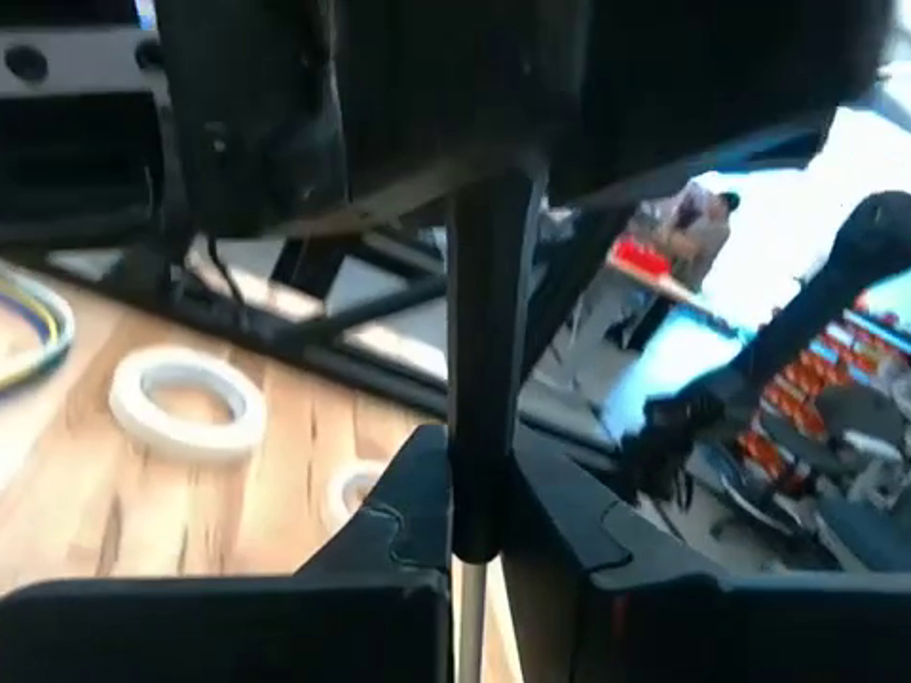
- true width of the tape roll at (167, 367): 11.3 centimeters
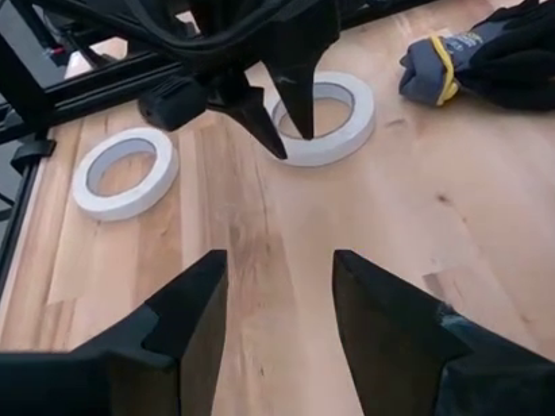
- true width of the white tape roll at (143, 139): 11.0 centimeters
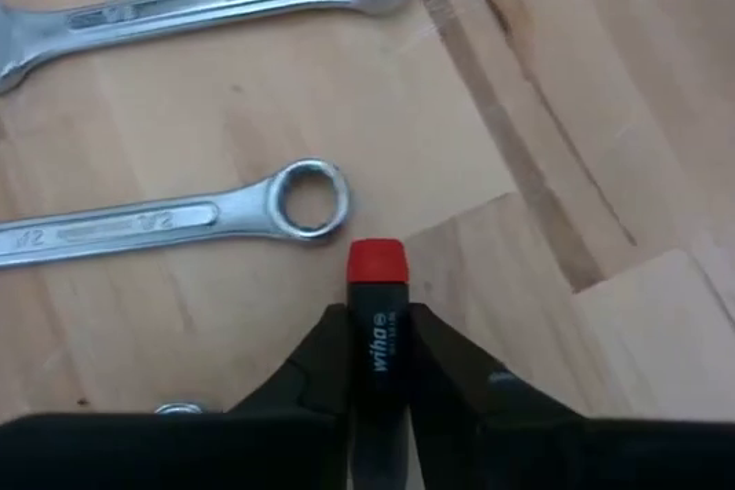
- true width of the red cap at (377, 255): 1.2 centimeters
